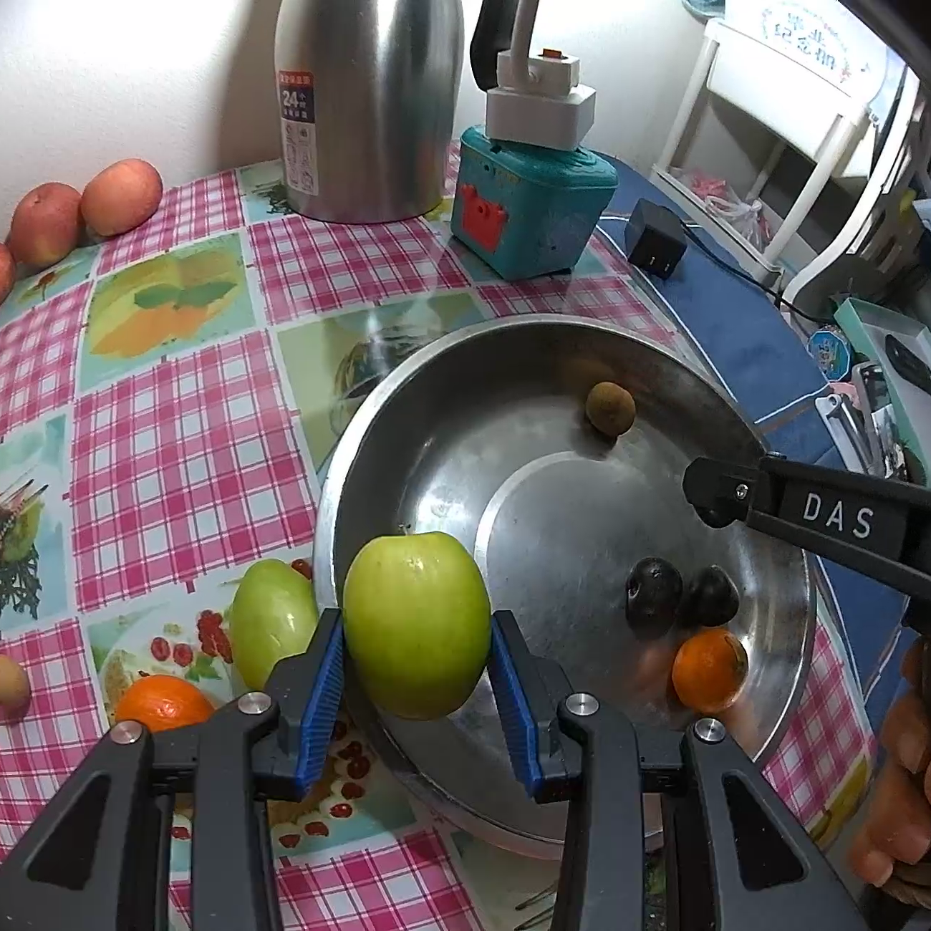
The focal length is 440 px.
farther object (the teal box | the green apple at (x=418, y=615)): teal box
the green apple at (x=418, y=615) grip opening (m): 0.036
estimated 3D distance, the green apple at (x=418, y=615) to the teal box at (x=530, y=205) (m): 0.218
